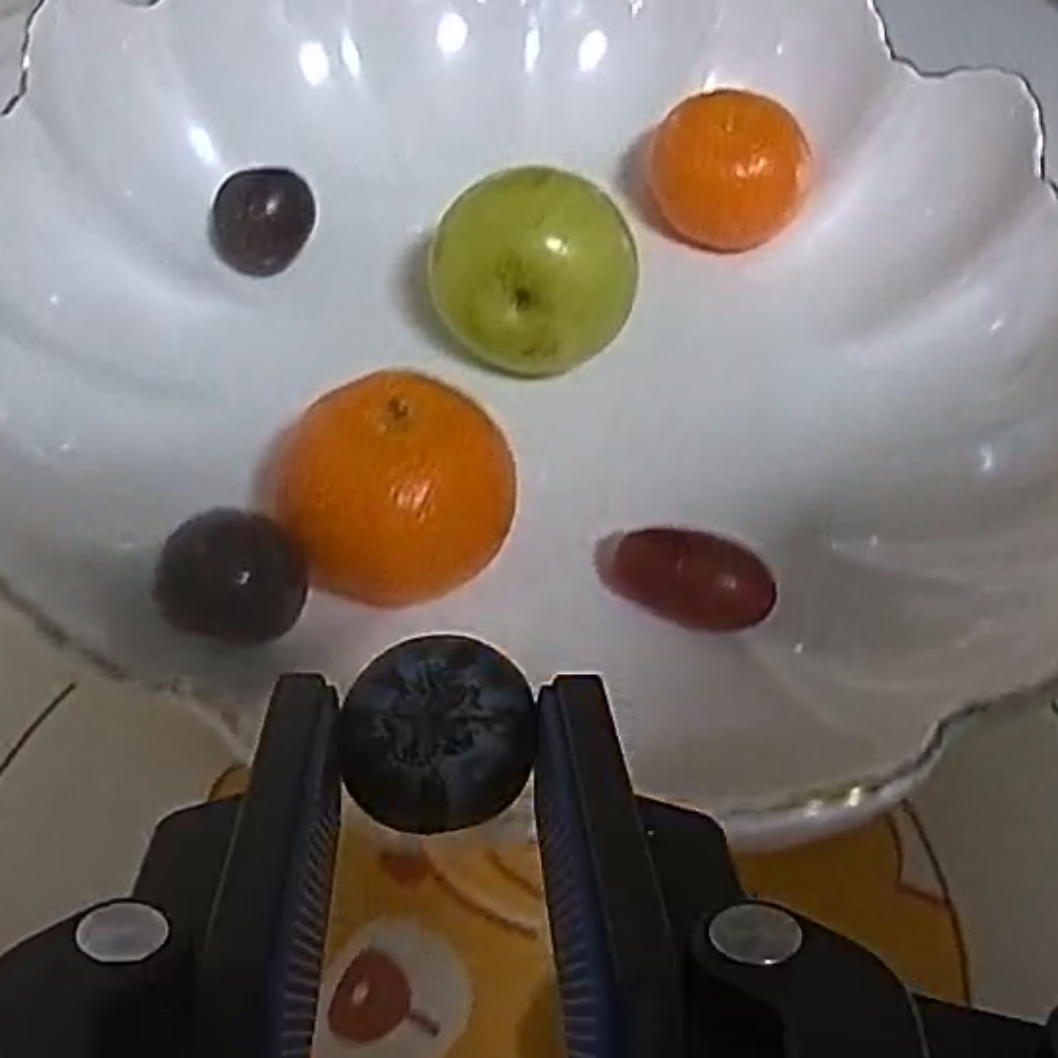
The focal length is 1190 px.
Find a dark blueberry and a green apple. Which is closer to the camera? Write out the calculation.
Dark blueberry: pixel (432, 740), depth ≈ 11.7 cm
Green apple: pixel (529, 255), depth ≈ 25.9 cm
Depths: 11.7 < 25.9
Closer: dark blueberry
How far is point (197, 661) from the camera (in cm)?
20.0
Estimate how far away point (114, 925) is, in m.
0.079
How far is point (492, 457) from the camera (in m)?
0.230
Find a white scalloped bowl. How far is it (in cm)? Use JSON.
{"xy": [914, 401], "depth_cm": 28.4}
